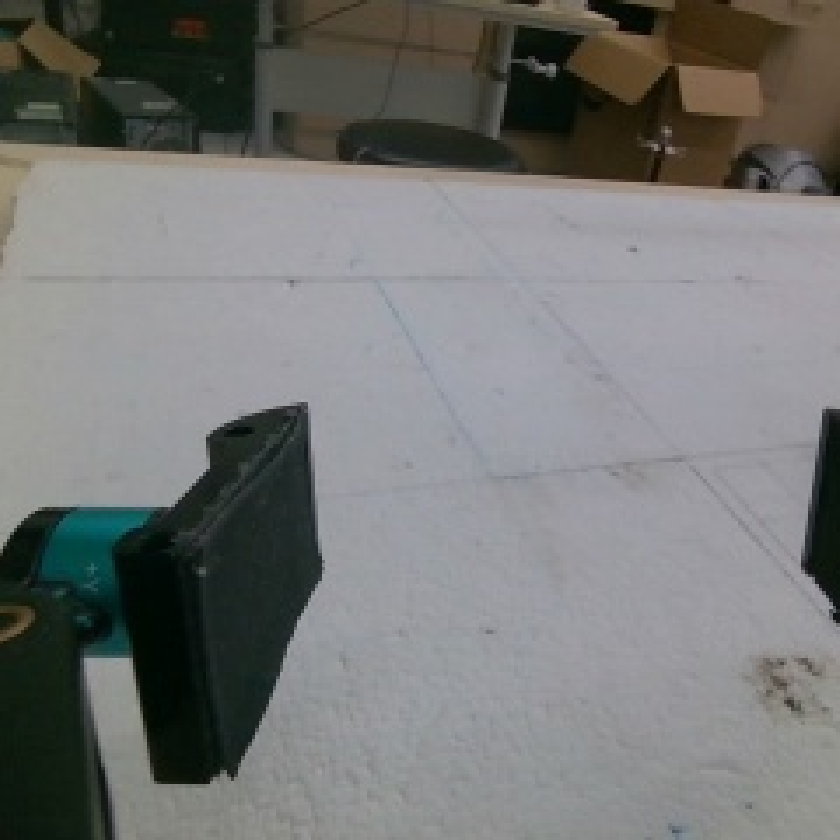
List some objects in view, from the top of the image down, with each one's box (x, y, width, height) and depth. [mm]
cardboard box: [567, 0, 221, 186]; 2106 mm
black stool: [336, 119, 189, 53]; 1245 mm

